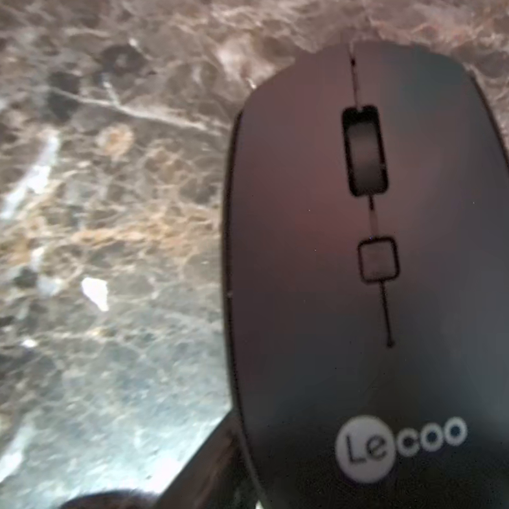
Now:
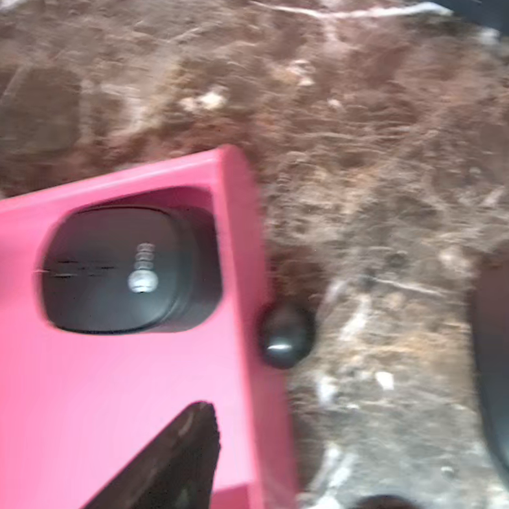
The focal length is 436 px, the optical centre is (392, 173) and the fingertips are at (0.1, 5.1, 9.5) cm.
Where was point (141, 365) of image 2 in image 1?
out of view
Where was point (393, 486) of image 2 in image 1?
[115, 477]
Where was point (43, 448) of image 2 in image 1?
out of view
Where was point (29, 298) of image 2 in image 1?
out of view
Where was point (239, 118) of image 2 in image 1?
out of view
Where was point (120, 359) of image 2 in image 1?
out of view
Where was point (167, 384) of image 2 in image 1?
out of view
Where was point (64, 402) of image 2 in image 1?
out of view
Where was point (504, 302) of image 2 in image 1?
[311, 117]
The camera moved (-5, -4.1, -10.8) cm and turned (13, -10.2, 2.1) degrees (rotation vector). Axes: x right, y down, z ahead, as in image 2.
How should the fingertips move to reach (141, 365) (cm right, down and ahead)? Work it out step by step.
Same point in image 1: out of view, so can't triangulate
Depth: about 22.6 cm
Right of the camera: about -13.1 cm
Down from the camera: about 9.3 cm
Offset = (right, down, depth) - fingertips = (-13.1, 9.3, 22.6) - (0.1, 5.1, 9.5) = (-13.2, 4.2, 13.1) cm
Between the fingers? no
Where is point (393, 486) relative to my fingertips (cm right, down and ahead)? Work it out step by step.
Same point in image 1: (115, 477)
Lens distortion: small
Corrected for the turn = (115, 477) rotated by (-13, 10.2, -2.1) degrees = (184, 621)
Parallax in x = 184 - 393 = -209 px
Pixels from centre = 184 - 392 = -208 px
Depth = (focal length * move right - pixels from centre * move ahead) / parallax = (436 * (-5) - (-208) * (-10.8)) / (-209) = (-2180 - 2246.4) / (-209) = -4426.4 / (-209) = 21.2 cm
Right of the camera: about 0.0 cm
Down from the camera: about 14.2 cm
Offset = (right, down, depth) - fingertips = (0.0, 14.2, 21.2) - (0.1, 5.1, 9.5) = (-0.1, 9.1, 11.7) cm
Between the fingers? no
